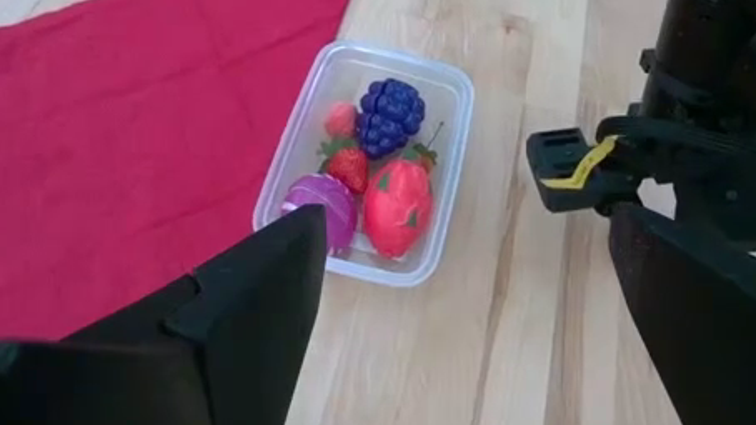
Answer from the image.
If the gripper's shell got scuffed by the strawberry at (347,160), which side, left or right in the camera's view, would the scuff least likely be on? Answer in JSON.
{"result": "right"}
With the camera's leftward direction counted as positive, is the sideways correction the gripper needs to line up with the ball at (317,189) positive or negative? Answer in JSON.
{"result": "positive"}
